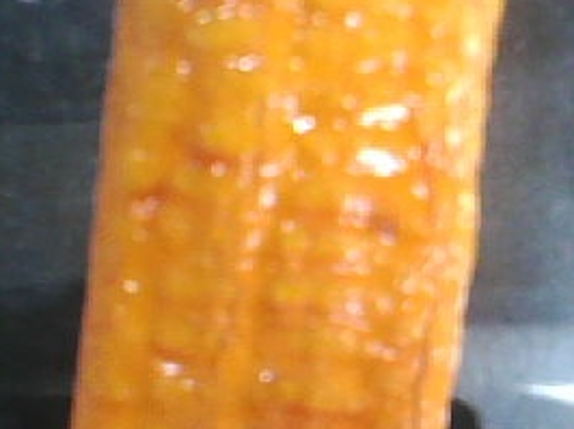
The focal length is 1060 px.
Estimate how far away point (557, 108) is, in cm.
12.6
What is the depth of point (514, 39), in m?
0.13
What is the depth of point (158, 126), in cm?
9.0
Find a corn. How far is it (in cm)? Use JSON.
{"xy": [283, 266], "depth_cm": 8.8}
